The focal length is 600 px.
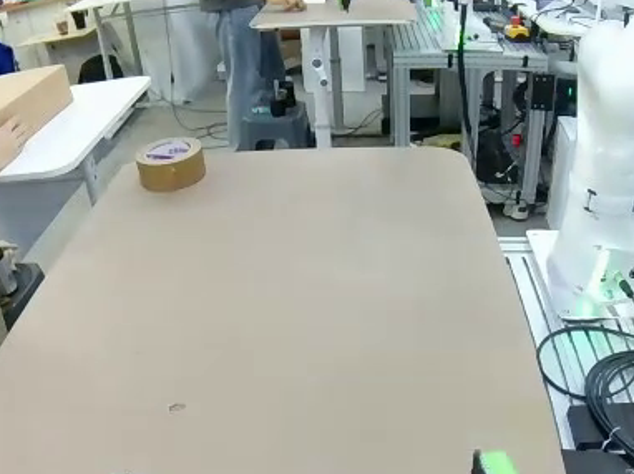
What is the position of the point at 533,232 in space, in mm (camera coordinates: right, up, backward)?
(389, 14, -1036)

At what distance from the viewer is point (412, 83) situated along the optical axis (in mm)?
3408

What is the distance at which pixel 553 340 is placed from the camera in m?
0.82

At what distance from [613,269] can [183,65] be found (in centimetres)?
337.3

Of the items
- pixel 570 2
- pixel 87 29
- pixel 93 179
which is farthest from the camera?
pixel 87 29

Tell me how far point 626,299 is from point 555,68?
1.60 m

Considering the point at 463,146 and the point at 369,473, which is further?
the point at 463,146

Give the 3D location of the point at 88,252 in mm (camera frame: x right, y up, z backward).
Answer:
(-315, -18, -792)

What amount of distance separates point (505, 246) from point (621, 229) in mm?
244

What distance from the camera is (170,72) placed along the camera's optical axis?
3.63 m

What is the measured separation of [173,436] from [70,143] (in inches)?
34.69

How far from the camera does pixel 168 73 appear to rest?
11.946 feet

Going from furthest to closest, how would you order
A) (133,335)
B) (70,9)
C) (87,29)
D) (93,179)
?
(87,29), (70,9), (93,179), (133,335)

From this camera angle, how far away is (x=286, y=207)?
861mm

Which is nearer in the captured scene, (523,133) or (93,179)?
(93,179)

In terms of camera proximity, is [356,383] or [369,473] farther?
[356,383]

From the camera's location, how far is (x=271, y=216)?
0.85 m

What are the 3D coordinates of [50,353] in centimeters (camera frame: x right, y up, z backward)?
(-29.8, -12.8, -61.8)

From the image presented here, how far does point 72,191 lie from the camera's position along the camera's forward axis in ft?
9.65

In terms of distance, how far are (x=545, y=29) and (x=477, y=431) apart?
2085 millimetres

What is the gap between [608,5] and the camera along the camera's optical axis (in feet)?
6.89

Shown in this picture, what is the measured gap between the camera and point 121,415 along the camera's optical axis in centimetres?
54.1

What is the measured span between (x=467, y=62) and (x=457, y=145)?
0.65 metres
